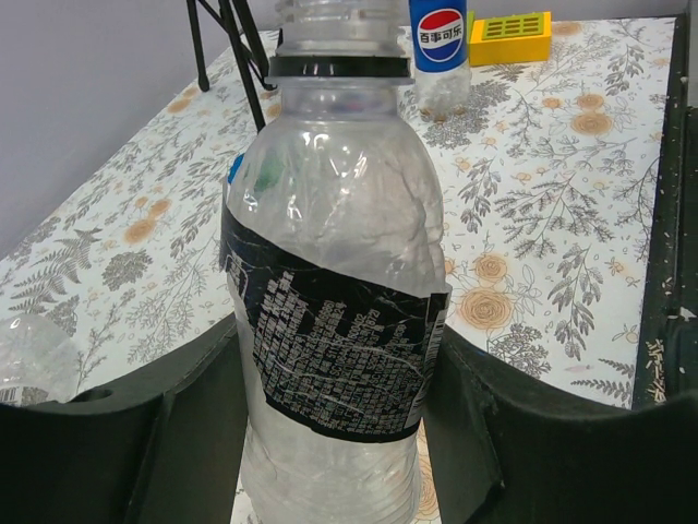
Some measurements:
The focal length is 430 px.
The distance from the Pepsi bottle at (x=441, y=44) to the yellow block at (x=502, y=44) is 153mm.
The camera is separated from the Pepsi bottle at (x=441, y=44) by 441mm.
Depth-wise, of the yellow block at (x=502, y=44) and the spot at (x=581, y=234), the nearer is the spot at (x=581, y=234).
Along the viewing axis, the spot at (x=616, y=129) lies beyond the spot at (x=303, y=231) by 354mm.
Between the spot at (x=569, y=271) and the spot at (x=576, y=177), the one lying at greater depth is the spot at (x=576, y=177).
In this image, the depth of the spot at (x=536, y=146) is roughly 451mm.
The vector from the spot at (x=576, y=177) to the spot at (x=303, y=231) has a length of 412mm.
